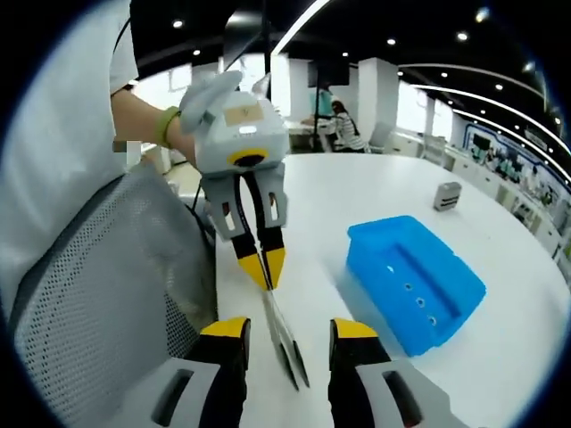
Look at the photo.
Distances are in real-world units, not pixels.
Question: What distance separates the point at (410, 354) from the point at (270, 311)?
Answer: 6.0 inches

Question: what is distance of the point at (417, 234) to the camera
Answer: 8.7 inches

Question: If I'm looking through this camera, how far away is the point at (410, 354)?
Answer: 4.7 inches

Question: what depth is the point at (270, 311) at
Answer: 7.2 inches

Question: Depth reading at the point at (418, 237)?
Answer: 8.6 inches

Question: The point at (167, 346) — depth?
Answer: 4.8 inches

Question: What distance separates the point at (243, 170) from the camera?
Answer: 6.5 inches

